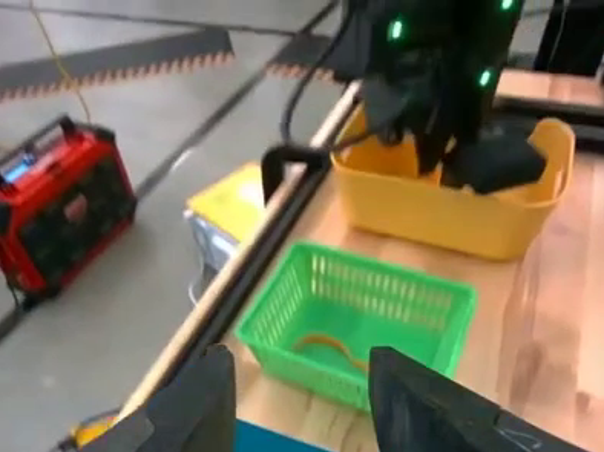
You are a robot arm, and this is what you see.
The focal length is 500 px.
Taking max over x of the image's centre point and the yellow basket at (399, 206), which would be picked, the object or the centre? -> the object
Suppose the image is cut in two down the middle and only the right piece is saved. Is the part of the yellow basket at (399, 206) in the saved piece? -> yes
